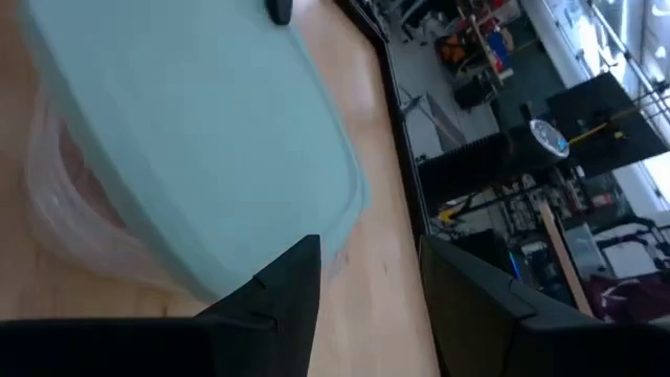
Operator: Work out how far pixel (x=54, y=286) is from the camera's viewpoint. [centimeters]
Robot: Depth: 14.4 cm.
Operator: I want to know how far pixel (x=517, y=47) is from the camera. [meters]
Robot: The depth is 4.154 m.
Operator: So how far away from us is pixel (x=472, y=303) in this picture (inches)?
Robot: About 2.8 in from the camera.
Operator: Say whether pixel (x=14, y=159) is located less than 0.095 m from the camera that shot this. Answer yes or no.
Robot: no
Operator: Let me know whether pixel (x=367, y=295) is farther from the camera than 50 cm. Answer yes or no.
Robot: no
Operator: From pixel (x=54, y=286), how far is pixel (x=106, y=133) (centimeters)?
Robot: It comes to 9.0 cm.
